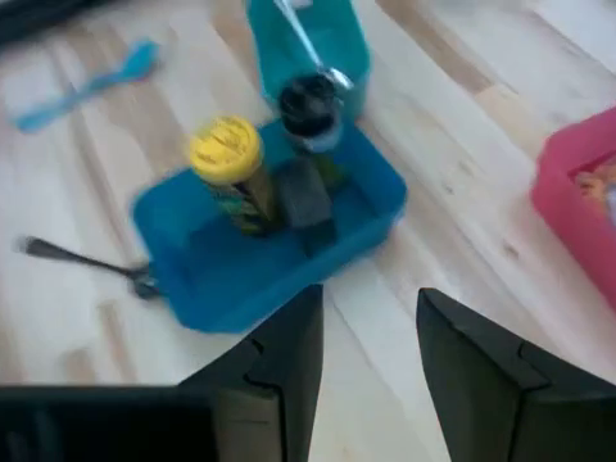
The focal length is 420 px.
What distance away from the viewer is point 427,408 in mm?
297

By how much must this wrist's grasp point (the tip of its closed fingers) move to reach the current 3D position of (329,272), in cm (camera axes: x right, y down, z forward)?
(0.0, 1.4, 22.1)

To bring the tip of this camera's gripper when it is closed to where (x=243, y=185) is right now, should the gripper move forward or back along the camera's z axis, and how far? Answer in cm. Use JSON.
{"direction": "forward", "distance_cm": 18.3}

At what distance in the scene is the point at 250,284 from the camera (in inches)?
14.01

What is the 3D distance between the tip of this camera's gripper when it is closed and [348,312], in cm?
23.3

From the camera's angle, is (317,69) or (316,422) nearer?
(316,422)

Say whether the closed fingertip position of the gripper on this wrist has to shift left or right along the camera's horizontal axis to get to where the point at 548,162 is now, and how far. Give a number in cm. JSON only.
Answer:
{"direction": "right", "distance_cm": 16.0}

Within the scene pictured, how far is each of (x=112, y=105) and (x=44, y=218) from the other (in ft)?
0.47

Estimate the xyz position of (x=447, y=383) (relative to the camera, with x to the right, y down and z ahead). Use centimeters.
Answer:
(2.8, 3.1, 8.2)

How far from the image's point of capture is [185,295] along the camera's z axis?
324 mm

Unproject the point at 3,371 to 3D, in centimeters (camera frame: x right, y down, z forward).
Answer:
(-25.3, 11.7, 36.0)

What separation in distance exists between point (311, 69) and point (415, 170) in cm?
16.6

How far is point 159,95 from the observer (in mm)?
468

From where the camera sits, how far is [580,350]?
0.972 feet

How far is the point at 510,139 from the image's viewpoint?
1.243 feet

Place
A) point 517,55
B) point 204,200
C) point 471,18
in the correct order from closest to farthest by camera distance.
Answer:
point 204,200 < point 517,55 < point 471,18

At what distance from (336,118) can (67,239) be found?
0.28 m

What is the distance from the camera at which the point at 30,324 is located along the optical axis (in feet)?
1.23

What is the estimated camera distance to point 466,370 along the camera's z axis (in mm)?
73

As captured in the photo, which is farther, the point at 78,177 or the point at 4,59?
the point at 4,59

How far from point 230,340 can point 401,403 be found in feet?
0.47

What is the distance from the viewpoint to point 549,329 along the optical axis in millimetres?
306

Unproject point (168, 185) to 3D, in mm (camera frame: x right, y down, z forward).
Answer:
(-109, -36, 334)

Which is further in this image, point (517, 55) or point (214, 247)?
point (517, 55)

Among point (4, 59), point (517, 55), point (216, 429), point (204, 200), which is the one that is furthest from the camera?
point (4, 59)

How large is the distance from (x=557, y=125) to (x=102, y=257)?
0.44 metres

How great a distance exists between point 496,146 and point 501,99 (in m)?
0.06
